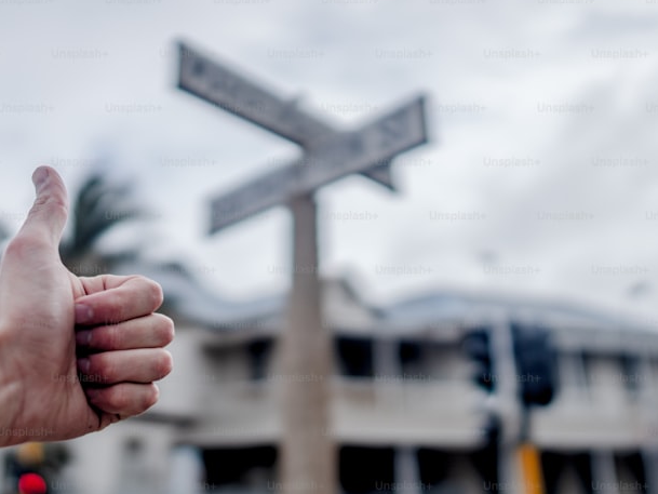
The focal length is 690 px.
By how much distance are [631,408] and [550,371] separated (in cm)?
2018

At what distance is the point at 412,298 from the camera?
26.5 meters

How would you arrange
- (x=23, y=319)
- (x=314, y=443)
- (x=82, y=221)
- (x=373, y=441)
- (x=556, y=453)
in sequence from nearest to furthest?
(x=23, y=319), (x=314, y=443), (x=82, y=221), (x=373, y=441), (x=556, y=453)

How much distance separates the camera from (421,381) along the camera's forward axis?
22.0 m

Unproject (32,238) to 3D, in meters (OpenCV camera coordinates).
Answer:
(-0.56, -0.02, 1.29)

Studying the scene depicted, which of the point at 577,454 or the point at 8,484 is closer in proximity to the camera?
the point at 8,484

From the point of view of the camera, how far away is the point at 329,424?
12.2ft

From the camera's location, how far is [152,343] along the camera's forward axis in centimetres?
137

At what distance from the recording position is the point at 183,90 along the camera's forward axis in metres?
3.68

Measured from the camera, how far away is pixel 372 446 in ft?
70.8

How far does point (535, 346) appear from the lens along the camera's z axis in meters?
6.25

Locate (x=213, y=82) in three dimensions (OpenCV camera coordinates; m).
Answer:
(-0.65, -0.92, 3.80)

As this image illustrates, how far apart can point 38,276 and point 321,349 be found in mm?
2732

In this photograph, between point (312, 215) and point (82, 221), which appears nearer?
point (312, 215)

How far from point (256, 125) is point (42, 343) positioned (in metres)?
2.90

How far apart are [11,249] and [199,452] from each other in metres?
21.7

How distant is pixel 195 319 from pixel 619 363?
14.9 m

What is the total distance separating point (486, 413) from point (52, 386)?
6.16 meters

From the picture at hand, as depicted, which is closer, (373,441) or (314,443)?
(314,443)

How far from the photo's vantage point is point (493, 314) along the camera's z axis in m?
24.1

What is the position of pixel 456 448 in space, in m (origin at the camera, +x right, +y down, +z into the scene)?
(3.97, 6.29, 21.97)

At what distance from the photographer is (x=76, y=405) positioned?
1.34m

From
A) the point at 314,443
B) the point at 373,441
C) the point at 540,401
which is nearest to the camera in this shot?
the point at 314,443
